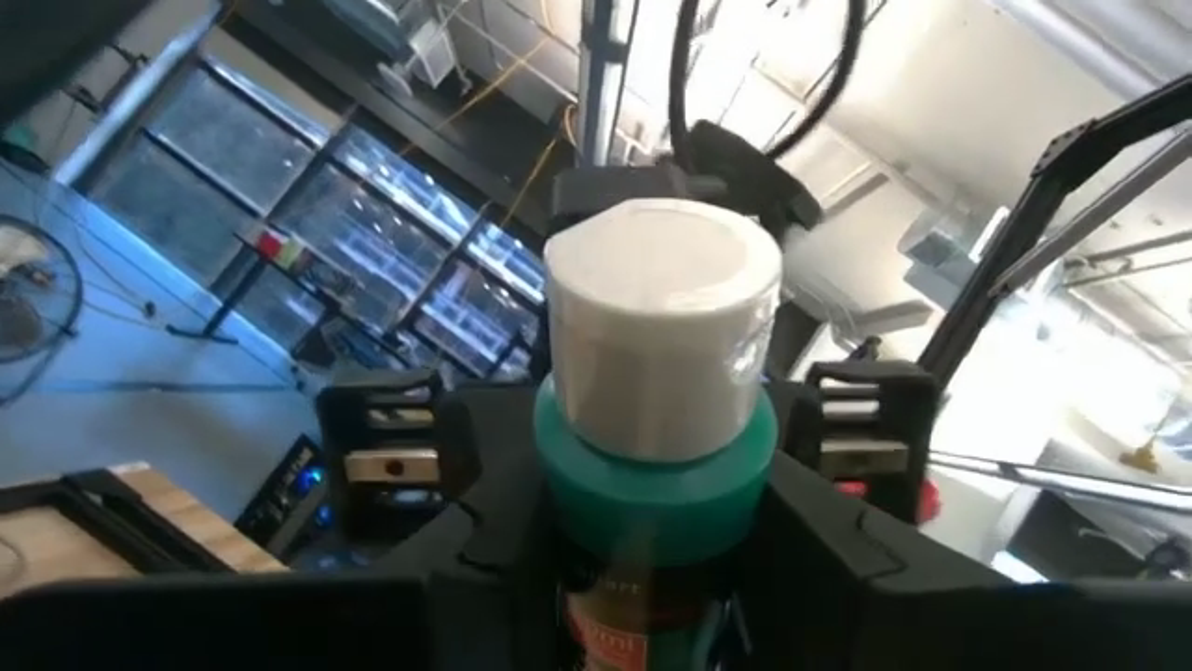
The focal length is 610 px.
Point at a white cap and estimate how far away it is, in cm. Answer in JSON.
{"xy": [663, 271], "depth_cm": 7.0}
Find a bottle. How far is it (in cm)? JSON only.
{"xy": [656, 422], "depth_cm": 7.3}
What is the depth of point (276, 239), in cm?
416.6
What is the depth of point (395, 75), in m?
4.790
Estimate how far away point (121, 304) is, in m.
3.753
